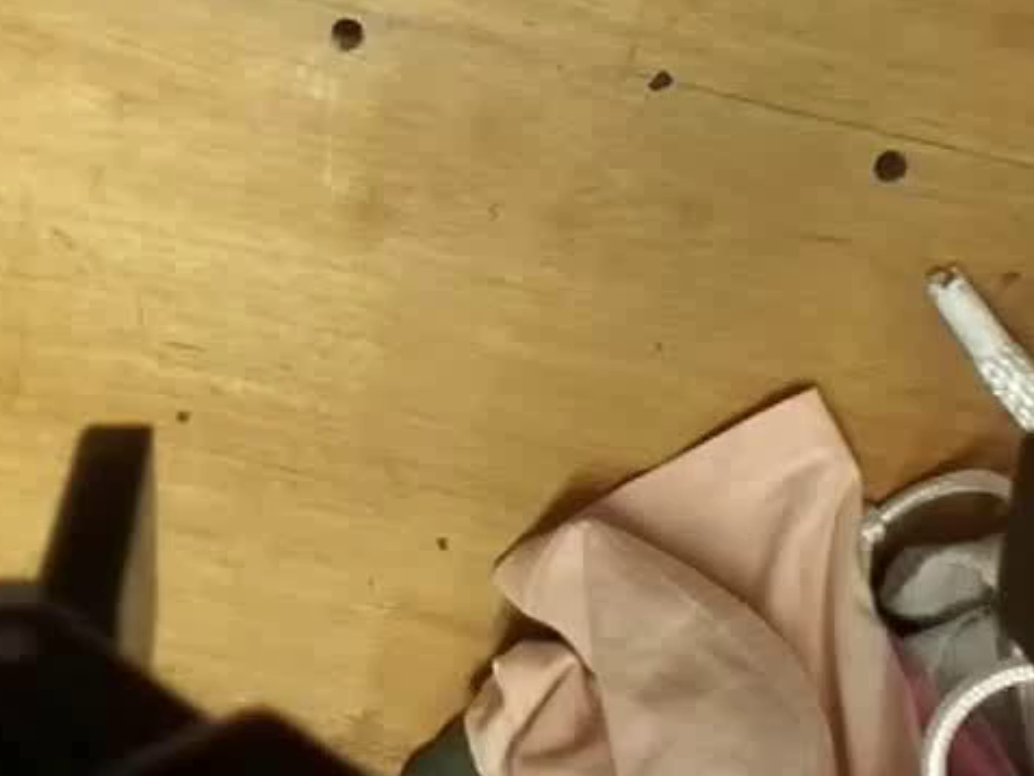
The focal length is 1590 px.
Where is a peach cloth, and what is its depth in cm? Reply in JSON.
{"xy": [707, 714], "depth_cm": 42.8}
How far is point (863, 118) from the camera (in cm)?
45.3
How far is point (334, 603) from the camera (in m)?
0.528
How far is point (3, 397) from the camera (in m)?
0.518
